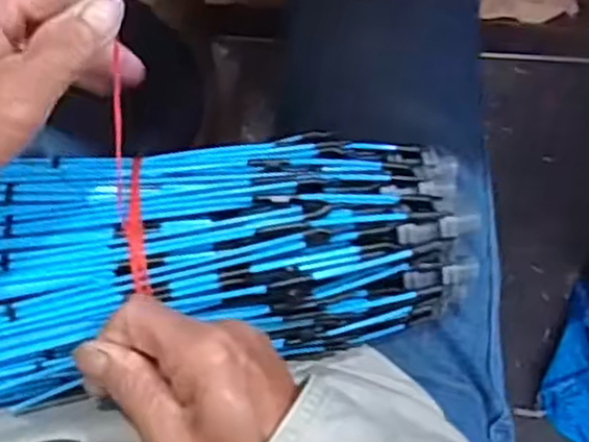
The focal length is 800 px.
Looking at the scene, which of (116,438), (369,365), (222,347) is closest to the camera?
(222,347)

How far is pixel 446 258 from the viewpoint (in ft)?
1.263

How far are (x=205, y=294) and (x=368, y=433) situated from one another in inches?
3.57

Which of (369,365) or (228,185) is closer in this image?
(228,185)

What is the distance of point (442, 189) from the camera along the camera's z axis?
1.259 ft

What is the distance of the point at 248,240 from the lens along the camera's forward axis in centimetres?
34.3

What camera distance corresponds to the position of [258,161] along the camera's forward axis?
38.3 centimetres

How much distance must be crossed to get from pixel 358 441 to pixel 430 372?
13.3cm

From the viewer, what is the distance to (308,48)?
0.486 metres

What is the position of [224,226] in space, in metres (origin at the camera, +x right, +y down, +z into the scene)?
(-0.030, 0.002, 0.347)

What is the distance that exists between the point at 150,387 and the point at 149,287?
0.045 metres

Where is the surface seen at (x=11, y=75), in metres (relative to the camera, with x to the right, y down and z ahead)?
(-0.100, -0.051, 0.279)

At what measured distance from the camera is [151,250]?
13.40 inches

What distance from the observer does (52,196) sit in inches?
14.19

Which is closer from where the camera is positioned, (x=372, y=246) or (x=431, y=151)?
(x=372, y=246)

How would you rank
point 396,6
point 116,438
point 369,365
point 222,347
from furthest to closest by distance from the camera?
point 396,6 > point 369,365 > point 116,438 > point 222,347

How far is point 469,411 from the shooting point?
1.446 ft

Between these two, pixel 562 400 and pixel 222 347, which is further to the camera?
pixel 562 400

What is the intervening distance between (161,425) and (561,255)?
0.790 metres

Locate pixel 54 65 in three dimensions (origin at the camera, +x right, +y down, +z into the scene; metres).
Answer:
(-0.087, -0.057, 0.289)

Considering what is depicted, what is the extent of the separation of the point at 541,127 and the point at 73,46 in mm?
784

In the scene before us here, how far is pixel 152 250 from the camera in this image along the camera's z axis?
34.0 centimetres

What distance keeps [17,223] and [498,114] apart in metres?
0.730
